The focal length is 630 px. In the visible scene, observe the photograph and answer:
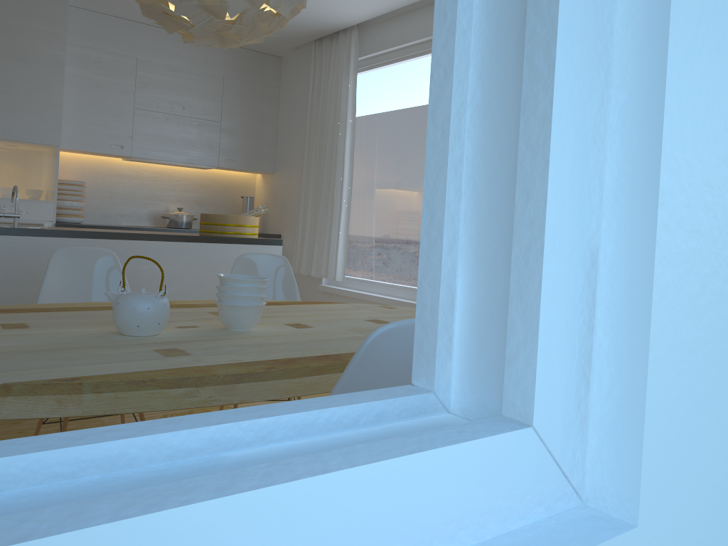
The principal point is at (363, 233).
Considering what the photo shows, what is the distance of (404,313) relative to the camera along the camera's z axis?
8.07 ft

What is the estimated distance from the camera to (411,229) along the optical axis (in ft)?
15.6

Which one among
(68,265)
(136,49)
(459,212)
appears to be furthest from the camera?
(136,49)

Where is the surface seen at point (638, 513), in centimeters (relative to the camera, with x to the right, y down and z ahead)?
(8, 8, 18)

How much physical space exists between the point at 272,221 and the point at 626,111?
20.1 ft

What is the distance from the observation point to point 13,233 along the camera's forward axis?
10.2 feet

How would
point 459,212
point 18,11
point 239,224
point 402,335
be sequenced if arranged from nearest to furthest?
point 459,212
point 402,335
point 239,224
point 18,11

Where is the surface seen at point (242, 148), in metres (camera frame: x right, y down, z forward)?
(-1.17, -0.81, 6.03)

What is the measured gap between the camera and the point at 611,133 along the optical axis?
7.7 inches

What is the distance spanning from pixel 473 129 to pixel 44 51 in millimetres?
5359

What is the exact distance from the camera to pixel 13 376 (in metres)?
1.20

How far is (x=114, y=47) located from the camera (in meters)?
5.28

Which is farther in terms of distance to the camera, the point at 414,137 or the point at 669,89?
the point at 414,137

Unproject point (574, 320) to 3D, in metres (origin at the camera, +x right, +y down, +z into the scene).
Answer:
(0.06, 0.03, 0.19)

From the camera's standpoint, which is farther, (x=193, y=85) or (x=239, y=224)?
(x=193, y=85)

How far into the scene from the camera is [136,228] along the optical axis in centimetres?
525

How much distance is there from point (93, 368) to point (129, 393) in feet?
0.41

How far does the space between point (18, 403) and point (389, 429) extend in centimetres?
118

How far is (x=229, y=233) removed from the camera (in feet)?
12.9

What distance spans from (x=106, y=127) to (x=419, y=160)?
8.70 ft

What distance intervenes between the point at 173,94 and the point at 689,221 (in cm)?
583

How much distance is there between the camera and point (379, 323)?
2.16 metres

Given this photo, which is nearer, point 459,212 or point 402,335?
point 459,212
